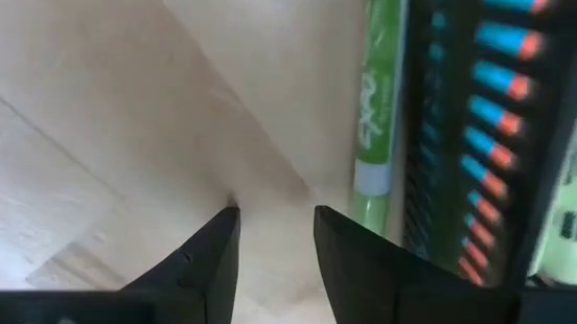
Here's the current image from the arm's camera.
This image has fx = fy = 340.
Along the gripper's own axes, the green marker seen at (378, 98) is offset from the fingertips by 27 mm to the right, 38 mm up and 0 mm back.
